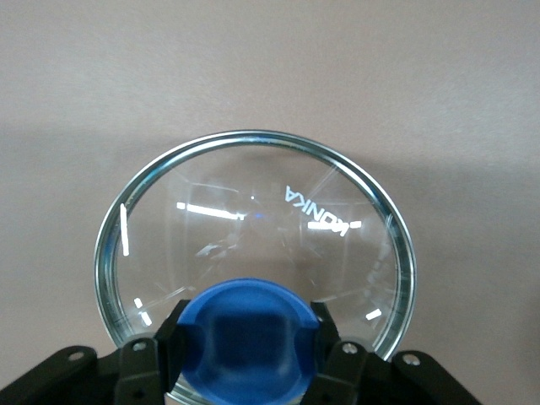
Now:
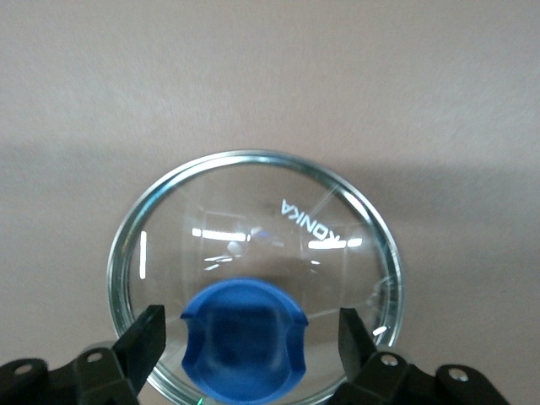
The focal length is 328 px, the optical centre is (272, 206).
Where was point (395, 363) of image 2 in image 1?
on the gripper
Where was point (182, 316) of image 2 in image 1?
moved
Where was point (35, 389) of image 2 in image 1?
on the gripper
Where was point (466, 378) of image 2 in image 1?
on the gripper
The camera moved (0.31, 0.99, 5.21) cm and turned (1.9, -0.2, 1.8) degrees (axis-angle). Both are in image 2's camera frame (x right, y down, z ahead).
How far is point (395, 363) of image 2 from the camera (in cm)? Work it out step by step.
Same point in image 1: it moves with the camera, so can't triangulate
Depth by eye: about 10.5 cm
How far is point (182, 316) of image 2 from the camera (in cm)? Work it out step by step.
Same point in image 1: it moved, so can't triangulate
Depth by eye: about 14.8 cm
